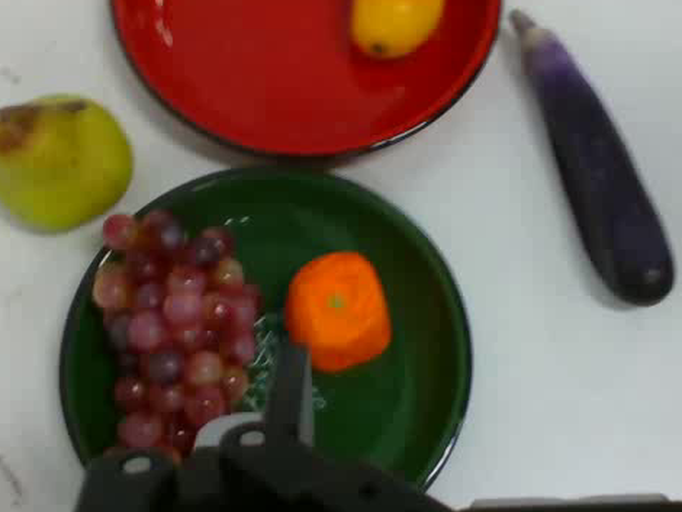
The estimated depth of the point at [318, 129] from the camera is 54.0 centimetres.
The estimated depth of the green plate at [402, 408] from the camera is 48.9 centimetres.
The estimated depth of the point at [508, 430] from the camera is 49.8 centimetres.
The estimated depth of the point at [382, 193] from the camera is 53.8 centimetres.
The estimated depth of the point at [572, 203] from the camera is 52.6 centimetres.
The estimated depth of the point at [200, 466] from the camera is 13.7 centimetres.
